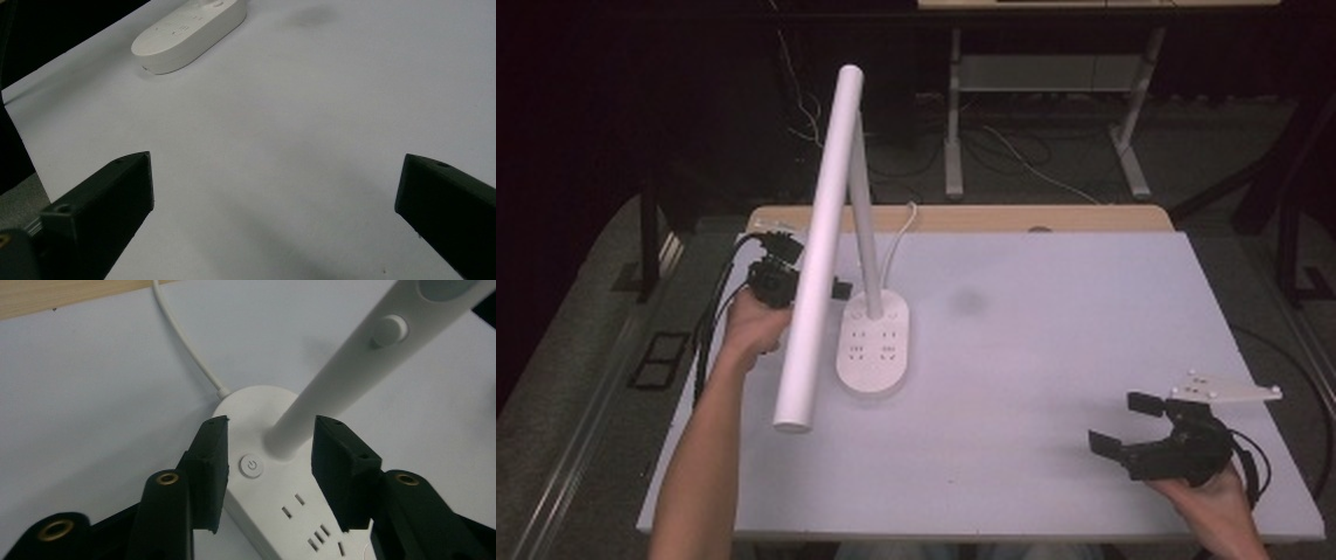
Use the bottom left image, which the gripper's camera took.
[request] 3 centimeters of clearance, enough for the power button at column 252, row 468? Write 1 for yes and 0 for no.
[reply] 1
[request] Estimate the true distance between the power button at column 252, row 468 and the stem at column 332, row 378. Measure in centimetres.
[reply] around 8.0 centimeters
